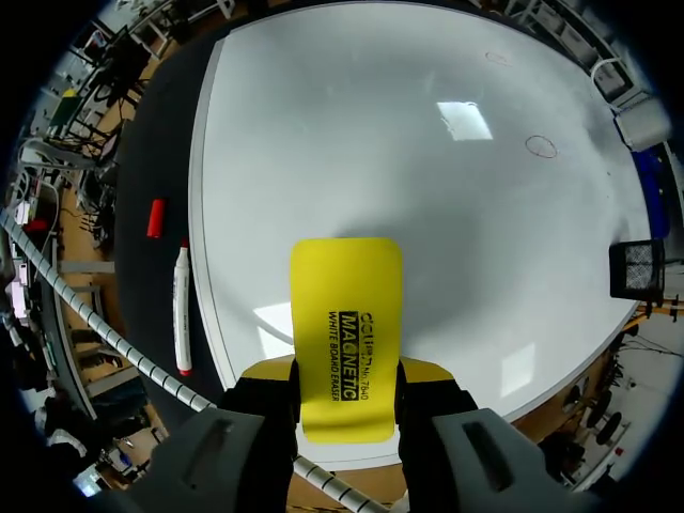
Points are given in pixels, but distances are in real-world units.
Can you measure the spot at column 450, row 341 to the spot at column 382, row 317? Looks like 9.8 centimetres.
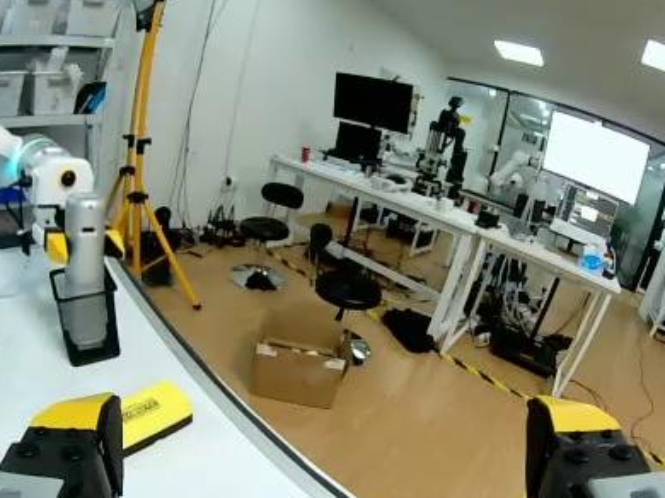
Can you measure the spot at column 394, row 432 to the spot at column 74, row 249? Looks like 135.8 centimetres.
